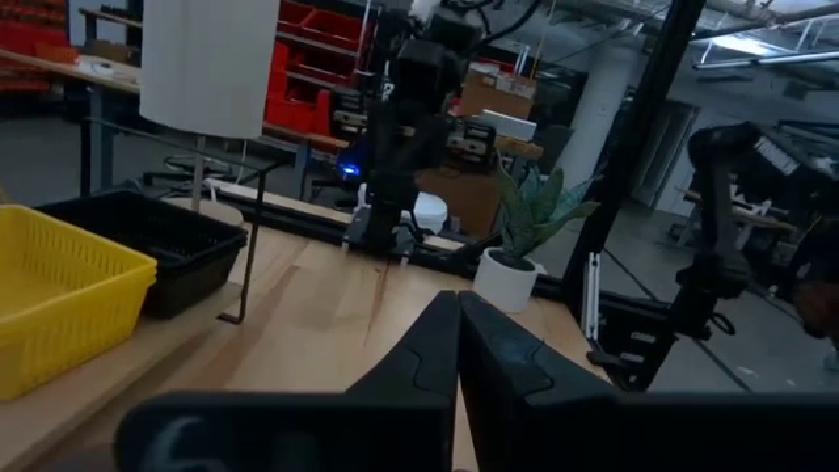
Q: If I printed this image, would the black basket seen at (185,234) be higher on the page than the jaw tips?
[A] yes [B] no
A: [A]
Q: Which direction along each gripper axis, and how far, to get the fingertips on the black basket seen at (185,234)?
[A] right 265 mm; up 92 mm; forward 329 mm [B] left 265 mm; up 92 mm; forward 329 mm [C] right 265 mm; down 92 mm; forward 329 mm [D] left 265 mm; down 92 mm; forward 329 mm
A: [D]
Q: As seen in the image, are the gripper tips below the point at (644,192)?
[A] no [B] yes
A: [B]
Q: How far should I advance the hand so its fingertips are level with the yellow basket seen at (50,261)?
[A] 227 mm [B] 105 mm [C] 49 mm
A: [A]
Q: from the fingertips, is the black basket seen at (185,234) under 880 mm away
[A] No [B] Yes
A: [B]
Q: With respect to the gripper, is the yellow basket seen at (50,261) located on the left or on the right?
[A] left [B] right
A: [A]
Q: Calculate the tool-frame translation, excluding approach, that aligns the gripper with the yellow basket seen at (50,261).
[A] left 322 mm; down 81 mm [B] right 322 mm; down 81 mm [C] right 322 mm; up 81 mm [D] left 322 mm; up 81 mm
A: [A]
